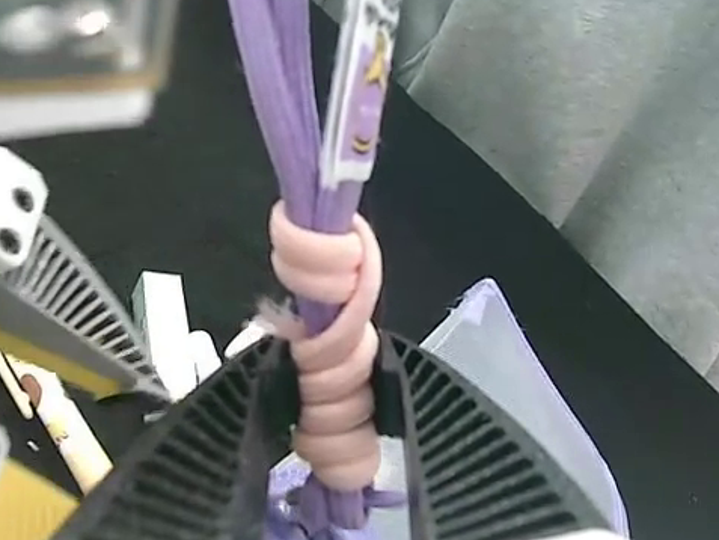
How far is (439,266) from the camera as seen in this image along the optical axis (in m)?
0.412

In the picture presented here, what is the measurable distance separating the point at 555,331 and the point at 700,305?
17.8 centimetres

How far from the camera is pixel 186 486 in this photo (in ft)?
0.299

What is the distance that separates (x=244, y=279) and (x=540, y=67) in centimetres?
30.5

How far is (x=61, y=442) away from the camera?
0.233m

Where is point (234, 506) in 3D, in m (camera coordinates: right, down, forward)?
(-0.016, 0.030, 0.090)

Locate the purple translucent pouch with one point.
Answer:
(514, 383)

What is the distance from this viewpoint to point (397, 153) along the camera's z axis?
48.2 centimetres

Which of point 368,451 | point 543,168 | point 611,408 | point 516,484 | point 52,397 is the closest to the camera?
point 516,484

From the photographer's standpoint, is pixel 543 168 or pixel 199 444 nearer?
pixel 199 444

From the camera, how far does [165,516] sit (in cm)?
8.6

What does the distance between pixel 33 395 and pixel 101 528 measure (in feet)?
0.580

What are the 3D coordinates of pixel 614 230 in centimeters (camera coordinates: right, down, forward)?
(21.0, -3.3, 55.6)

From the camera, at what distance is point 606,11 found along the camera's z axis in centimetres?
47.1

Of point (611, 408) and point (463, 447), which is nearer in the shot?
point (463, 447)

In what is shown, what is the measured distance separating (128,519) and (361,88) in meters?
0.067

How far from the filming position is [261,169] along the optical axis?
398 mm

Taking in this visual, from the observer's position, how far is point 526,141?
543 millimetres
